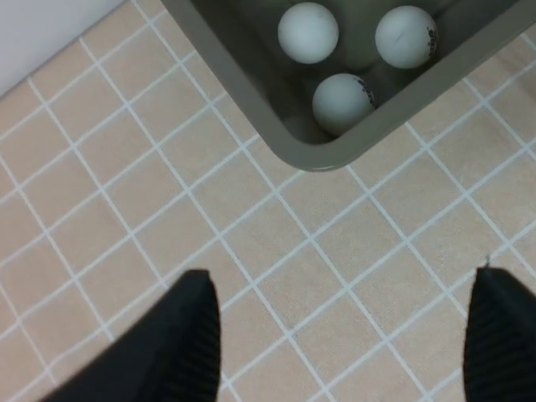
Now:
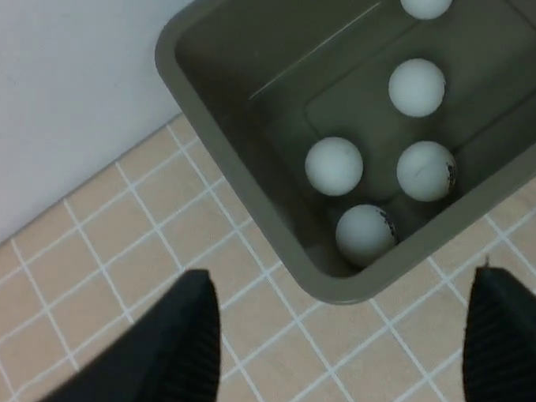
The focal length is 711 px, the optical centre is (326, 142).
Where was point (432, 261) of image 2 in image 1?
[410, 127]
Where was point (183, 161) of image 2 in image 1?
[151, 34]
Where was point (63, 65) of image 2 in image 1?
out of view
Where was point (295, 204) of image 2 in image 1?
[269, 73]
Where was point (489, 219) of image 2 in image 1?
[469, 85]
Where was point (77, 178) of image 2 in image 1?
[41, 55]
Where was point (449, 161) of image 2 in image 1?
[430, 26]
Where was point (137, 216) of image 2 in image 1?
[106, 93]
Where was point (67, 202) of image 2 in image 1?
[31, 80]
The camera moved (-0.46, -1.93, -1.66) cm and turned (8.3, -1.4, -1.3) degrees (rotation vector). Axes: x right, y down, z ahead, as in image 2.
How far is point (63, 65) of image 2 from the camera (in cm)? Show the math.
Same point in image 1: out of view, so can't triangulate
Depth ≈ 45.2 cm
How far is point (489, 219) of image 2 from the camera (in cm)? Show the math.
Same point in image 1: (469, 85)
Lens distortion: small
Without the rotation = (469, 85) rotated by (-8.3, 1.4, 1.3) degrees = (487, 192)
Parallax in y = 192 - 219 = -27 px
Pixels from centre = 192 - 142 = 50 px
Depth = (focal length × move down - pixels from centre × move ahead) / parallax = (711 × (-1.93) - 50 × (-1.66)) / (-27) = (-1372.23 - (-83)) / (-27) = -1289.23 / (-27) = 47.7 cm
